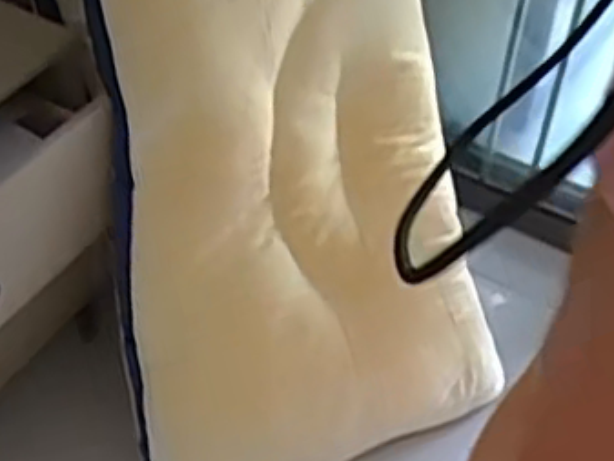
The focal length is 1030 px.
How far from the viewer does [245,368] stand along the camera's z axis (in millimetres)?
975

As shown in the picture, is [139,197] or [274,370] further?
[274,370]

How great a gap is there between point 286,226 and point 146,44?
238mm

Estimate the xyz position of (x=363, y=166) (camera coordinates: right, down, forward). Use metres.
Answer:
(0.058, -0.067, 1.071)

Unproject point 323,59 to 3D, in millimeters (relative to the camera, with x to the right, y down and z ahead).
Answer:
(16, -169, 1009)

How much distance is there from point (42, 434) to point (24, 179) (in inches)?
14.16

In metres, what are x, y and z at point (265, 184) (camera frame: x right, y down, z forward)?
(-0.041, -0.044, 0.986)

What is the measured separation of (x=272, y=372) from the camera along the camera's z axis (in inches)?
39.02

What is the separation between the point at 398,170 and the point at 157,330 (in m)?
0.319

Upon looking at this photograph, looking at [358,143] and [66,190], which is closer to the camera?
[66,190]

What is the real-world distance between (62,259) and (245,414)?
230 millimetres

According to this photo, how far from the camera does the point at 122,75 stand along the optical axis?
0.869 meters

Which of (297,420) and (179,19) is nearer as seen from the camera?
(179,19)

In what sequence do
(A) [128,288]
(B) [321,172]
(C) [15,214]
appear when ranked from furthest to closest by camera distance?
1. (B) [321,172]
2. (A) [128,288]
3. (C) [15,214]

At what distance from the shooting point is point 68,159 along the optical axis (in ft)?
2.806

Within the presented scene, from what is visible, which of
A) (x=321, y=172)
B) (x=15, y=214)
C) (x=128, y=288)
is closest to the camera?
(x=15, y=214)

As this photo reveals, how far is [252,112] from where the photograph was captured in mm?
964

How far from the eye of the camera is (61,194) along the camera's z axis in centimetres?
86.3

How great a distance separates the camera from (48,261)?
0.879m

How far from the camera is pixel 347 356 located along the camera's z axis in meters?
1.039

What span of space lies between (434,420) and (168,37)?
505 mm

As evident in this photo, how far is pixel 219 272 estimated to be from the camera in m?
0.959

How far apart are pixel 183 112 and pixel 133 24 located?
95mm
